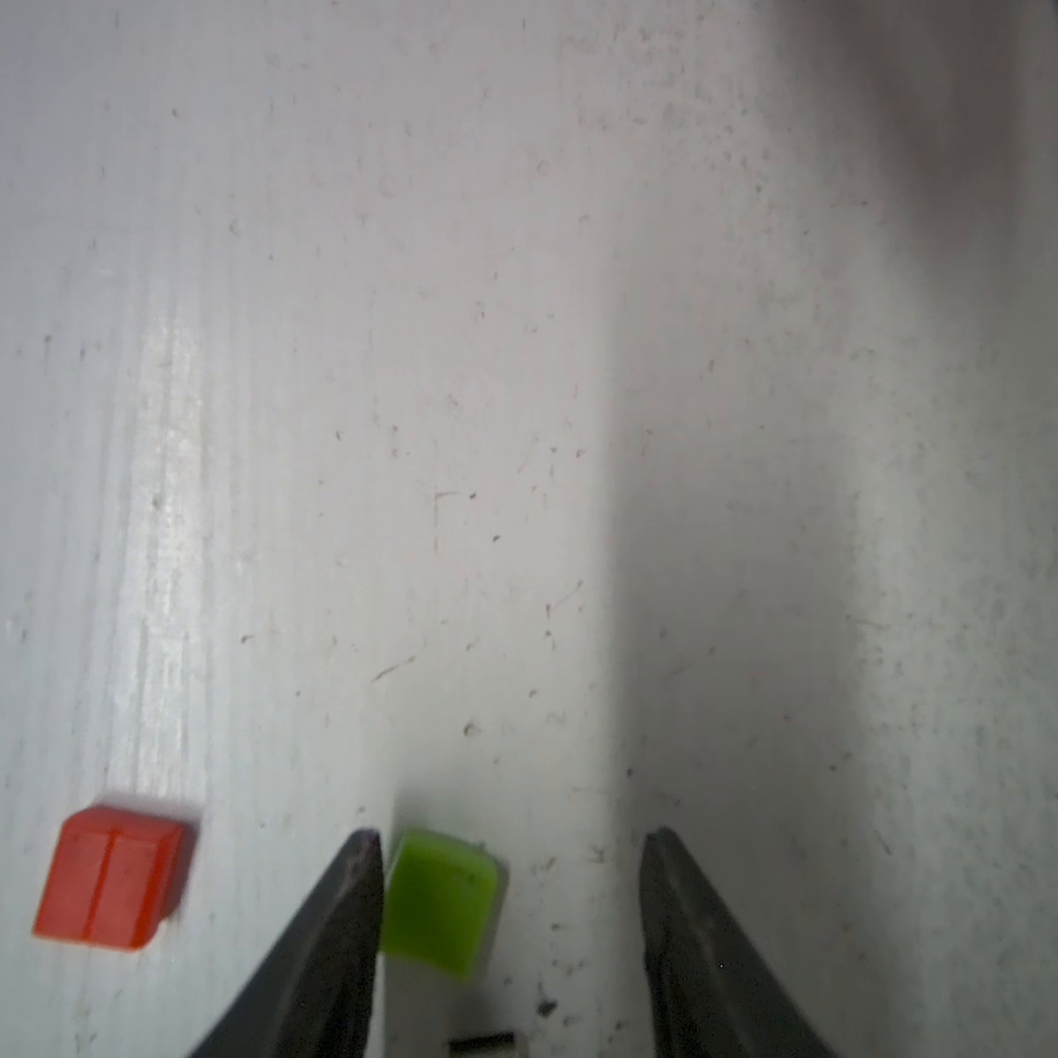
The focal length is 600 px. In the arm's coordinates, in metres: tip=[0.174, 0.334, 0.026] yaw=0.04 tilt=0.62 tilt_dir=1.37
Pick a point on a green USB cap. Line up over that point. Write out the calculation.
Green USB cap: pixel (441, 904)
Spot straight below the gripper: (501, 828)
Error right in the image ≈ -0.011 m
Error up in the image ≈ -0.009 m
Image right, in the arm's axes = (cos(yaw), sin(yaw)) = (cos(0.04), sin(0.04)) = (0.999, 0.040)
Image up, in the arm's axes = (-sin(yaw), cos(yaw)) = (-0.040, 0.999)
Move = error right × image right + error up × image up = -0.011 × (0.999, 0.040) + (-0.009) × (-0.040, 0.999) = (-0.011, -0.009) m
Goal = tip + move = (0.174, 0.334) + (-0.011, -0.009) = (0.163, 0.325) m
Distance to move = √((-0.011)² + (-0.009)²) = 0.014 m
Lined up before moving (within 0.02 m)? 0.014 < 0.02, so yes
